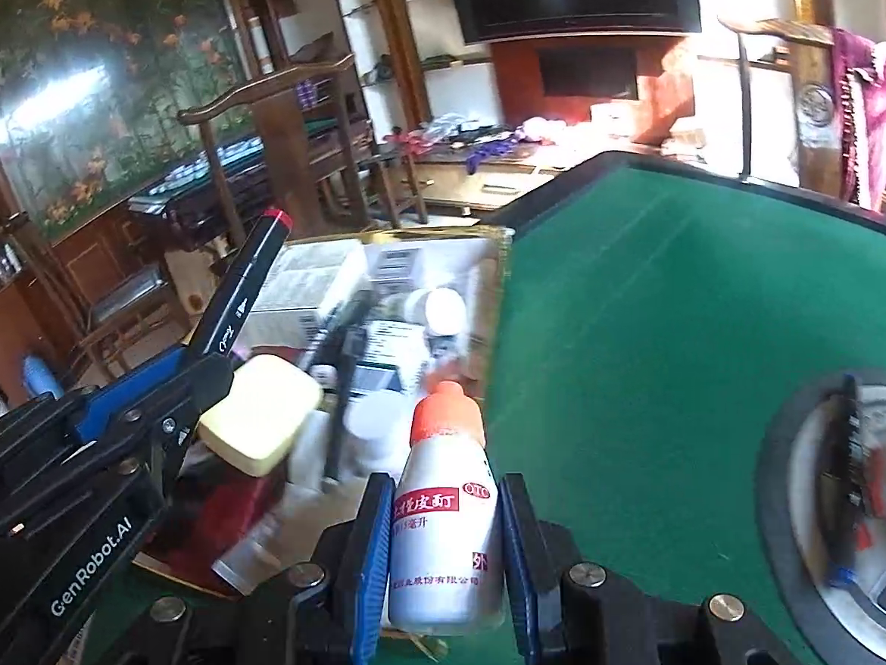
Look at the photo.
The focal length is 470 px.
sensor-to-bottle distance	10.2cm
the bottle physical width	2.5cm
